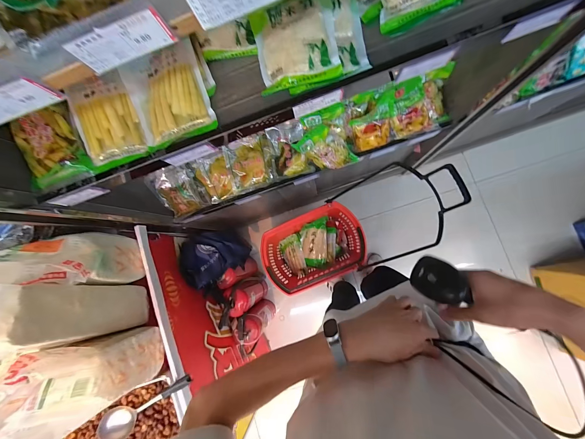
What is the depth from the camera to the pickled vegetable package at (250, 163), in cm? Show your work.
Edge pixels: (243, 137), (259, 187)
Physical size across the view ≈ 19.3 cm
Size in pixels = √((259 − 243)² + (187 − 137)²) = 52 px
Focal length ≈ 250 px
Depth = focal length × physical size / size in pixels = 250 × 19.3 / 52 = 92.8 cm
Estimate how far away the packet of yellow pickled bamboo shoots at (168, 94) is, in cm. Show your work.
Edge pixels: (154, 52), (187, 137)
Physical size across the view ≈ 17.3 cm
Size in pixels = √((187 − 154)² + (137 − 52)²) = 91 px
Depth = focal length × physical size / size in pixels = 250 × 17.3 / 91 = 47.5 cm
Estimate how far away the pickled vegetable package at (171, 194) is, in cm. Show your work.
Edge pixels: (163, 168), (186, 215)
Physical size across the view ≈ 19.5 cm
Size in pixels = √((186 − 163)² + (215 − 168)²) = 52 px
Depth = focal length × physical size / size in pixels = 250 × 19.5 / 52 = 93.8 cm
